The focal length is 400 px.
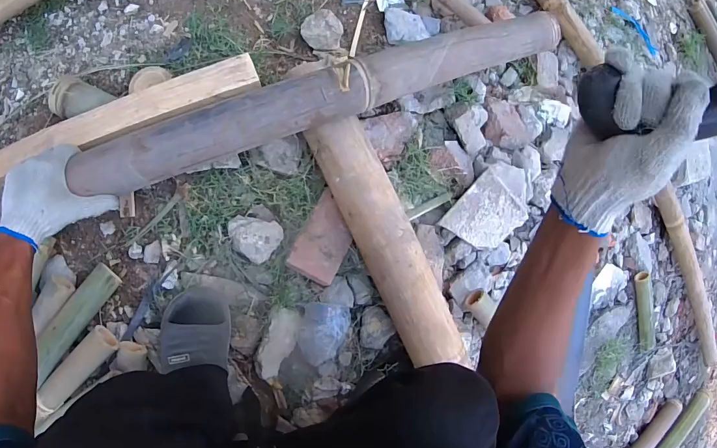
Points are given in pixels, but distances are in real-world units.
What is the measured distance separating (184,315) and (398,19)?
621 millimetres

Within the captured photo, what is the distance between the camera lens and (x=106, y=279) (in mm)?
496

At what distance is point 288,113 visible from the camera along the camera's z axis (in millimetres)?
479

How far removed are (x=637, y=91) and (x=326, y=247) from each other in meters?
0.492

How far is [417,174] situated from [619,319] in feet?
2.003

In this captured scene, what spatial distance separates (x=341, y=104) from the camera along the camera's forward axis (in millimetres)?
506

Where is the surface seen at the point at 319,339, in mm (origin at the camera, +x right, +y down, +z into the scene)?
(-60, 193, 642)

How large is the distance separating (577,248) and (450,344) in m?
0.342

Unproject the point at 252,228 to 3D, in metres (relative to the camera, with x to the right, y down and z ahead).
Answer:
(-0.158, 0.009, 0.586)

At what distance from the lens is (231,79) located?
48.0 cm

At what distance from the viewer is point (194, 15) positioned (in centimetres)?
56.5

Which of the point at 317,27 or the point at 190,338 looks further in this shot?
the point at 317,27

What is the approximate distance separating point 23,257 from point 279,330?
38.9 centimetres

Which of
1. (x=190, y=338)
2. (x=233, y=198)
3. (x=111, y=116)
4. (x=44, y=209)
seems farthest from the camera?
(x=233, y=198)

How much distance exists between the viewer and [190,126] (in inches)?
17.29

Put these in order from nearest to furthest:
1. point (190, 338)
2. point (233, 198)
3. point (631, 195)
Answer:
point (631, 195) → point (190, 338) → point (233, 198)

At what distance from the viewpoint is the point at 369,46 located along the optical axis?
0.687 meters

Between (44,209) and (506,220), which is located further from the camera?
(506,220)

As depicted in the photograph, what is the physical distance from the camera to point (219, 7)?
1.940 feet

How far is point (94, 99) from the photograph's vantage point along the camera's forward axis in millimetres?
486

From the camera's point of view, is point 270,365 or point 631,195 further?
point 270,365

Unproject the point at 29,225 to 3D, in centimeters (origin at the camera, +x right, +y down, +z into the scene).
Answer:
(-36.2, 1.8, 33.6)

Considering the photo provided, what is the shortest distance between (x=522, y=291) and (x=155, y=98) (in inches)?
19.43
